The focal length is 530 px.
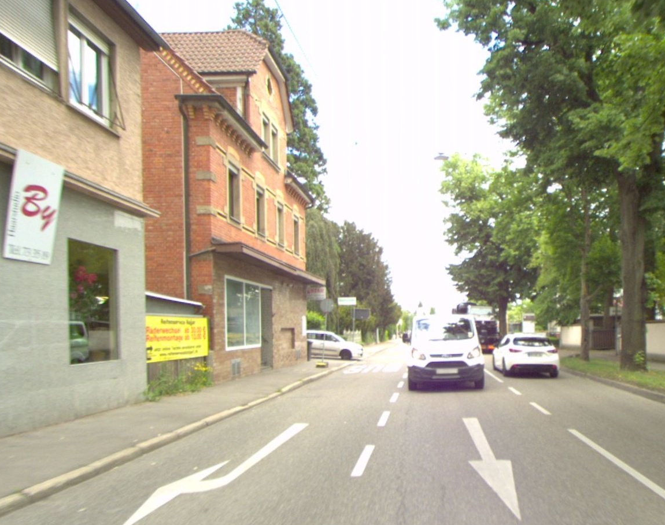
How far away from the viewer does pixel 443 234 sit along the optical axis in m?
45.7

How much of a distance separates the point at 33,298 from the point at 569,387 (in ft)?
41.1

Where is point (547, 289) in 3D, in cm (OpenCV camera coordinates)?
(1583, 191, 3659)

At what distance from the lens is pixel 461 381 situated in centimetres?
1269

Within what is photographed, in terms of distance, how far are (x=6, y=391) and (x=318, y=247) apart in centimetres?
2828

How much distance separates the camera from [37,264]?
877cm

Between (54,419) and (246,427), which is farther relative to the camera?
(246,427)

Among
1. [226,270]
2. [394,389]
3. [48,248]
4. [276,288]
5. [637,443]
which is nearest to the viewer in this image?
[637,443]

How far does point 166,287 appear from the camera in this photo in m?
15.2

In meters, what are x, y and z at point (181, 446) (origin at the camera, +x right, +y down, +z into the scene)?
(-2.25, 2.82, 8.24)

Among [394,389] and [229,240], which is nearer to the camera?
[394,389]

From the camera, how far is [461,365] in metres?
12.9

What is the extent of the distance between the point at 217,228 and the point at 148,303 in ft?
12.4

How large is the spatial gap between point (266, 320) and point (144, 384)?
9009 mm

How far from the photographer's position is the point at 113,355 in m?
10.5

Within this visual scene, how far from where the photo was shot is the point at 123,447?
25.5 ft

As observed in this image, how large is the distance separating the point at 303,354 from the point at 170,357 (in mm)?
11878

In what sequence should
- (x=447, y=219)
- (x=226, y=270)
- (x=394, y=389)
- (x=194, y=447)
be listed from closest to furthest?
(x=194, y=447) → (x=394, y=389) → (x=226, y=270) → (x=447, y=219)

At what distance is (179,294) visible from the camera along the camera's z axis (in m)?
15.2

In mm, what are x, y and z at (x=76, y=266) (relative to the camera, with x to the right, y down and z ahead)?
(-4870, 172, 11485)

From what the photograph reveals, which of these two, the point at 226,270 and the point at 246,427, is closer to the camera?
the point at 246,427

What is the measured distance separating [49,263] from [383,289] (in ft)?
157

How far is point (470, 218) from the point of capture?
46376 mm
